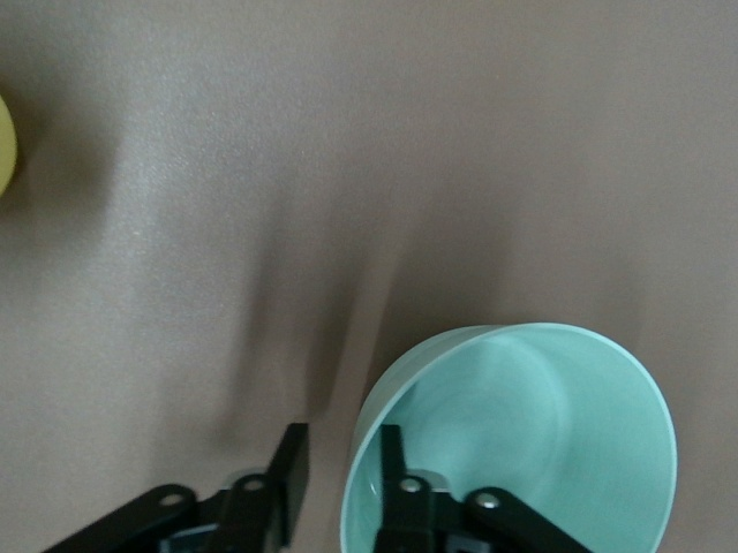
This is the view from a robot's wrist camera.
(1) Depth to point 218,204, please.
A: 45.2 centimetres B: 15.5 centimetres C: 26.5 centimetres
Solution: B
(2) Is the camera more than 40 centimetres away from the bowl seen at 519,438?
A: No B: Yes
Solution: A
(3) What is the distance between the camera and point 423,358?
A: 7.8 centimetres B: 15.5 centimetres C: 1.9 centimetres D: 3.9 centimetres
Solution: B
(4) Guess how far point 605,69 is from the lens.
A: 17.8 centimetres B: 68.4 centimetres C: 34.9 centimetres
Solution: A
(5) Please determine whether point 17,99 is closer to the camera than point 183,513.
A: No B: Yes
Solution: A
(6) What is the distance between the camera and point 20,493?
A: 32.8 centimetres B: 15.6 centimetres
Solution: B
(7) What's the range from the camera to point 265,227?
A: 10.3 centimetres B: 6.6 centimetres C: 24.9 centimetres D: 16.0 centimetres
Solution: D
